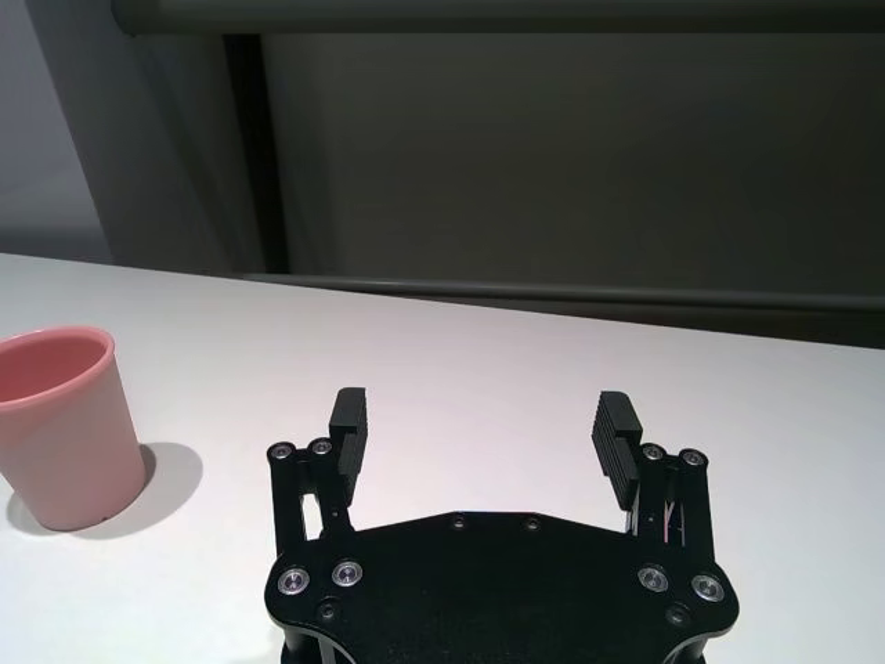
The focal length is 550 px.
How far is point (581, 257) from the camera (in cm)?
91.1
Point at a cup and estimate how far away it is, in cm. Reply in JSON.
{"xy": [62, 425], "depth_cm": 22.6}
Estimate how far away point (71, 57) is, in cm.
53.4
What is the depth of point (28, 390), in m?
0.26
